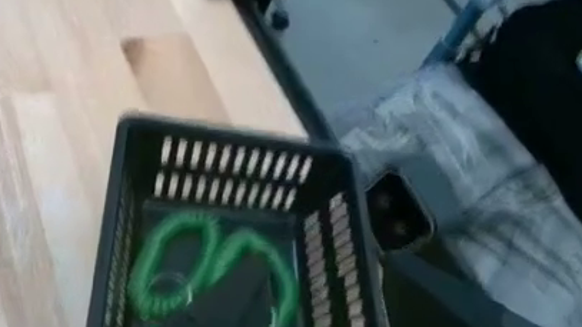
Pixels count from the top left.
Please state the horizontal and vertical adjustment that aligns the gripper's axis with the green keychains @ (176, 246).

6.1 centimeters to the left and 5.0 centimeters down

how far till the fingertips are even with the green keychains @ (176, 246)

10.6 centimeters

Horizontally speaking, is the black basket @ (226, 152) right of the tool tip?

No

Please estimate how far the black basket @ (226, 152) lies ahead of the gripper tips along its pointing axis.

11.4 centimeters

